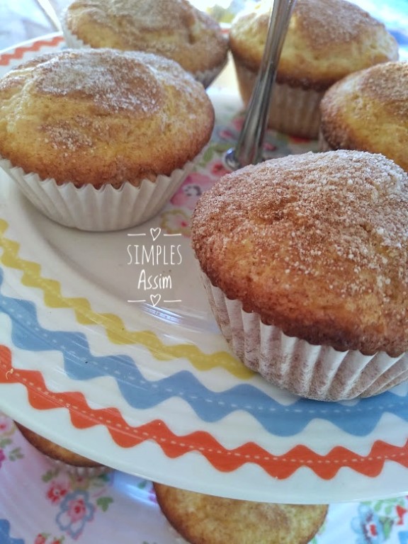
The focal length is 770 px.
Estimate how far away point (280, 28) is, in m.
0.341
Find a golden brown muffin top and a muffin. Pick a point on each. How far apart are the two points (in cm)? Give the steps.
Golden brown muffin top: pixel (55, 449), depth ≈ 30.5 cm
Muffin: pixel (237, 518), depth ≈ 29.8 cm
Gap across the image ≈ 7.6 cm
Depth gap = 30.5 - 29.8 = 0.7 cm
Total distance = √(gap across the image² + depth gap²) = √(7.6² + 0.7²) = 7.6 cm
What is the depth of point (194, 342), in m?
0.297
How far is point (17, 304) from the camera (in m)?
0.292
